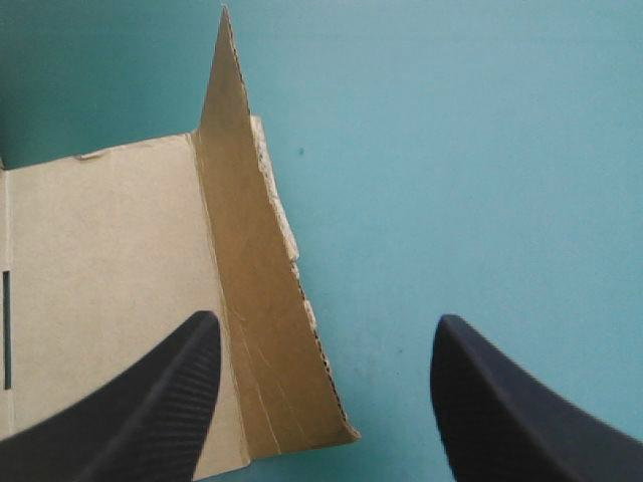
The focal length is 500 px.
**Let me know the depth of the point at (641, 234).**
approximately 27.7 centimeters

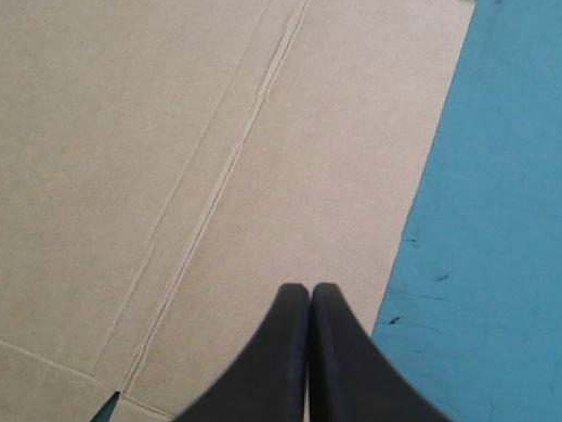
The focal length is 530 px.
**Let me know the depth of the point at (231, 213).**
approximately 27.8 centimeters

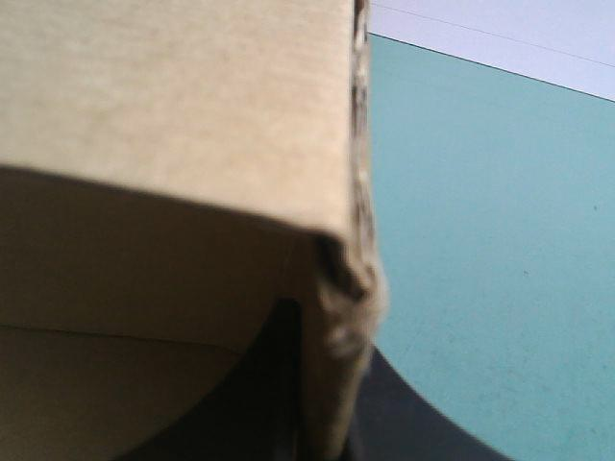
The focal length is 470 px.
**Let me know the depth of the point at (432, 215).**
approximately 30.7 centimeters

